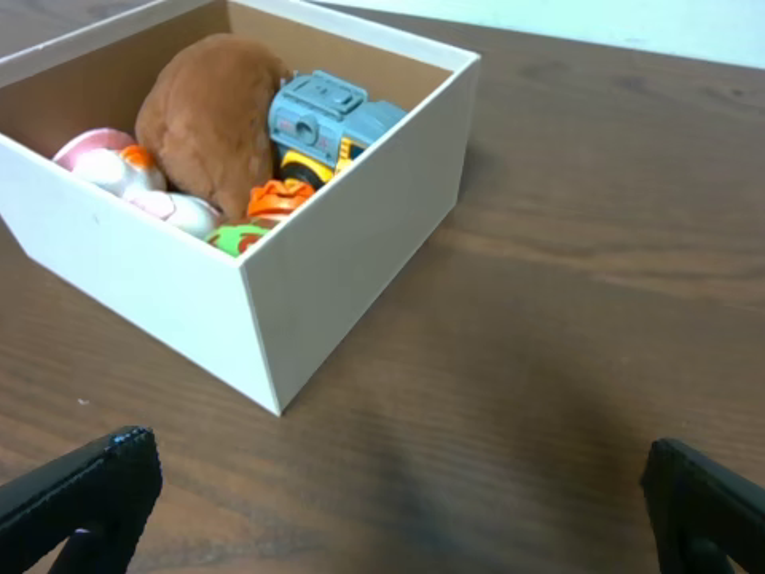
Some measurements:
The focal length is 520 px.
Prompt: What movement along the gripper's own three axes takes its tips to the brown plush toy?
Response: To get to the brown plush toy: 10.5 cm left, 3.7 cm up and 21.1 cm forward.

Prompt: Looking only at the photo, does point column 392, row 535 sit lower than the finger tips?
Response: Yes.

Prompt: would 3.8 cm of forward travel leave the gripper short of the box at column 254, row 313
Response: yes

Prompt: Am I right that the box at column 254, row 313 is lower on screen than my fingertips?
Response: No.

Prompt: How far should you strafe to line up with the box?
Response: Should be 5.1 cm left.

